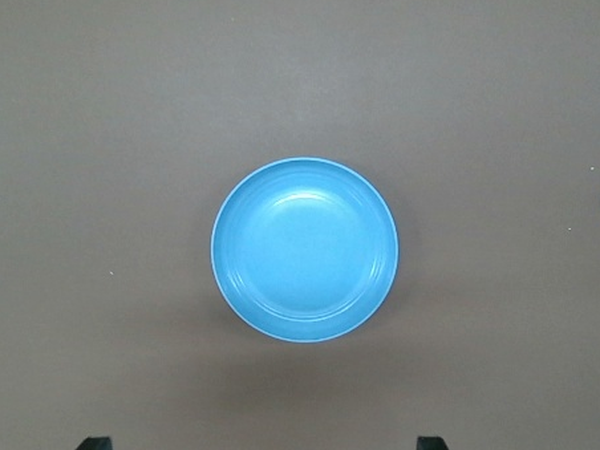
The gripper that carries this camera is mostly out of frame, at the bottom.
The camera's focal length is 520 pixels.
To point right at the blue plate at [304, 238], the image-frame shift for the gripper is up.
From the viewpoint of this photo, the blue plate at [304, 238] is 21.9 inches away.
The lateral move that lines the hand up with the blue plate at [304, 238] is 0.6 inches to the right.
